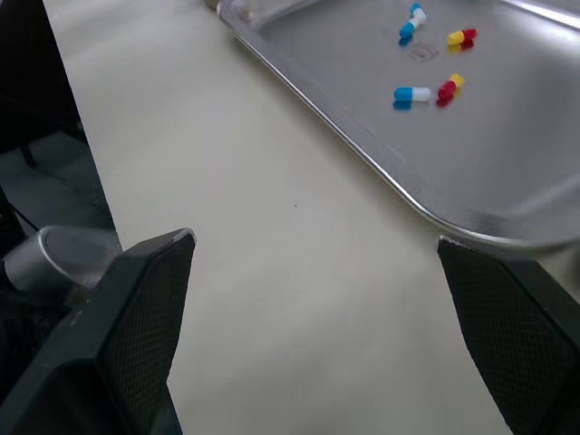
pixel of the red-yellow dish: Not found.
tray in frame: True.
